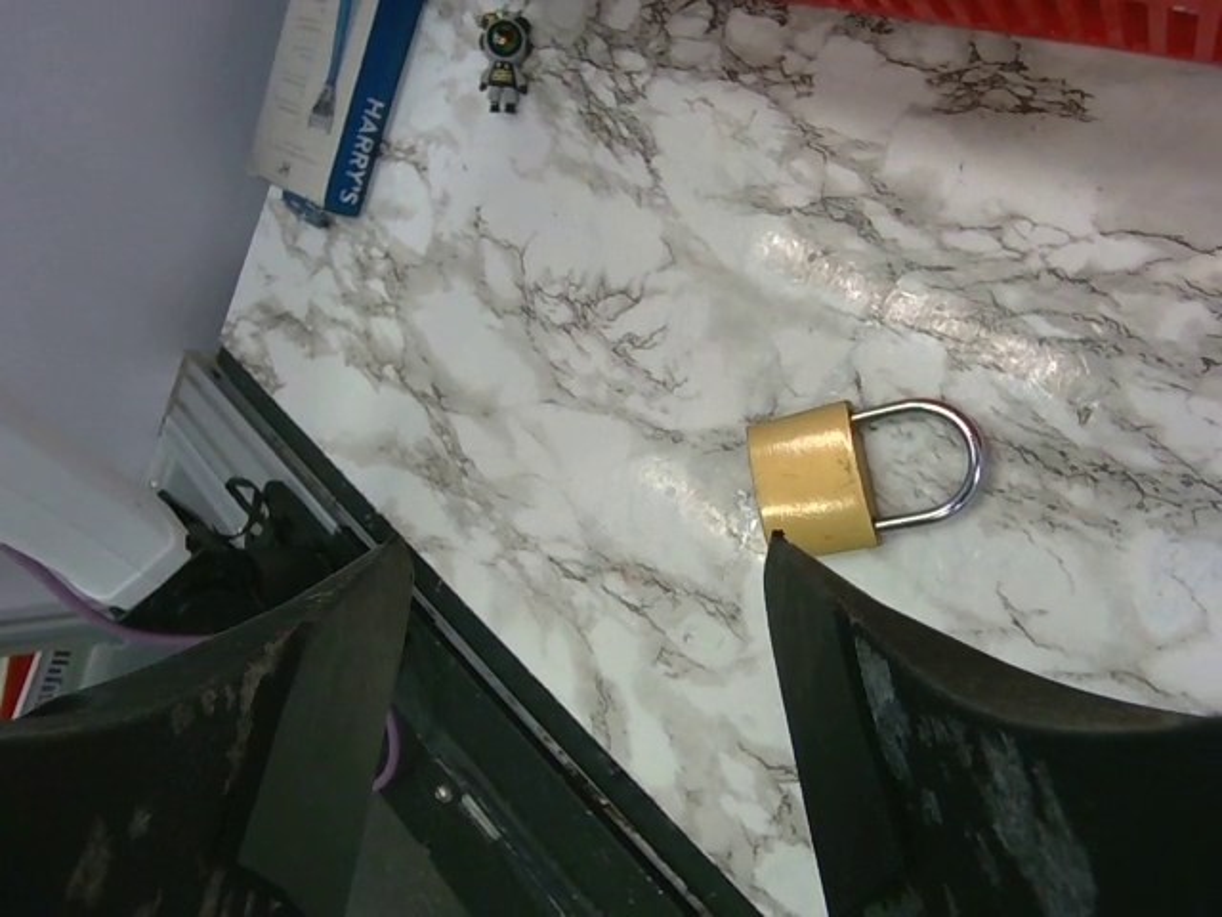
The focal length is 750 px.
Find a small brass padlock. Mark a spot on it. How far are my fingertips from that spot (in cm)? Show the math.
Where the fingertips would meet: at (585, 562), depth ≈ 14.9 cm
Small brass padlock: at (808, 457), depth ≈ 33.9 cm
Forward = object depth - fingertip depth = 33.9 - 14.9 = 19.0 cm
Right of the fingertips ≈ 9.3 cm
Down from the fingertips ≈ -2.2 cm
Total distance = √(forward² + right² + down²) = √(19.0² + 9.3² + (-2.2)²) = 21.3 cm
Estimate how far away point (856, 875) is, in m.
0.09
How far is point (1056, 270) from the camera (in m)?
0.30
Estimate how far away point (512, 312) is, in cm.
46.8
